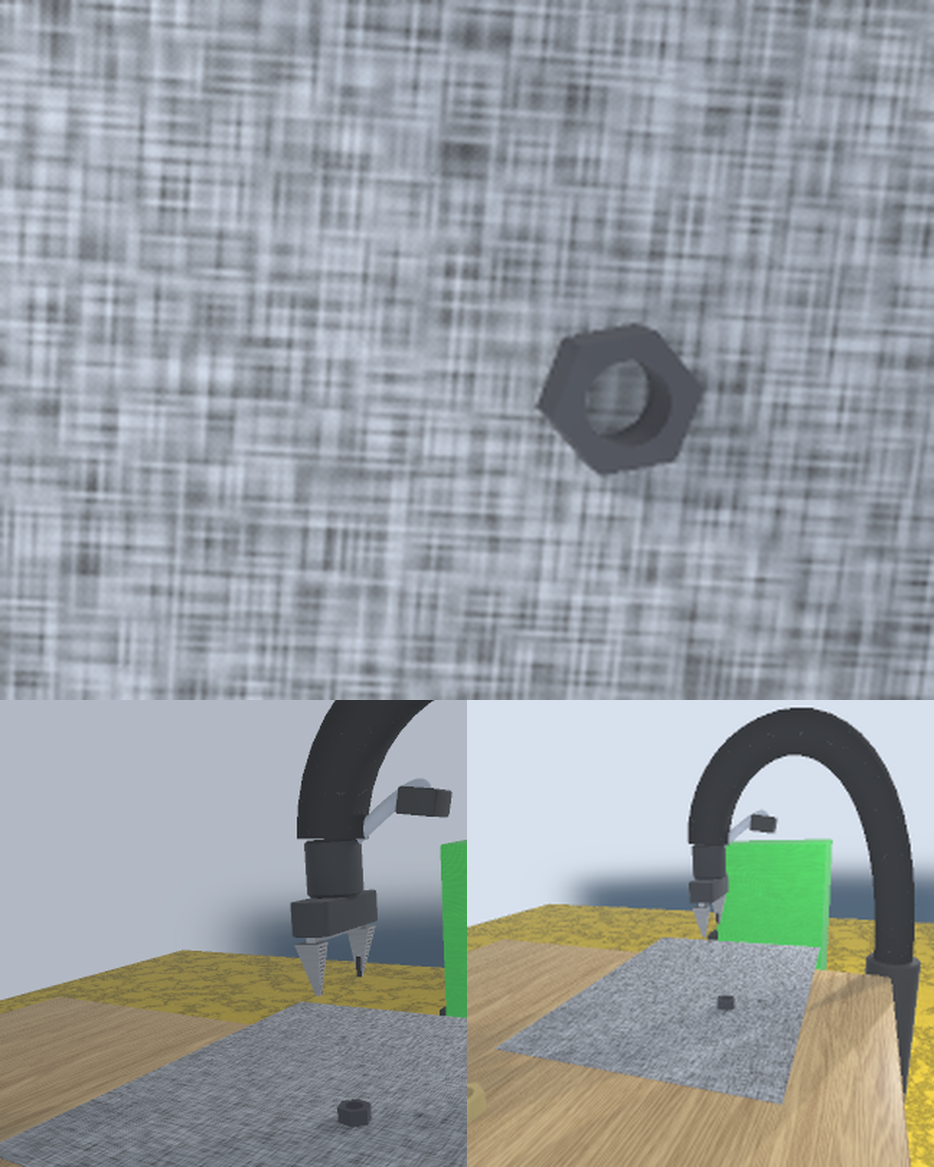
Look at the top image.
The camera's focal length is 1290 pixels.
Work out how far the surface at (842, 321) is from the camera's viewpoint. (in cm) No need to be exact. 27 cm
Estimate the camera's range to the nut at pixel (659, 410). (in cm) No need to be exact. 26 cm
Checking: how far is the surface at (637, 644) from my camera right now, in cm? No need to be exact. 27 cm
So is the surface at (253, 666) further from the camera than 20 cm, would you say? yep
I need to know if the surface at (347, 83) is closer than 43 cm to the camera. yep
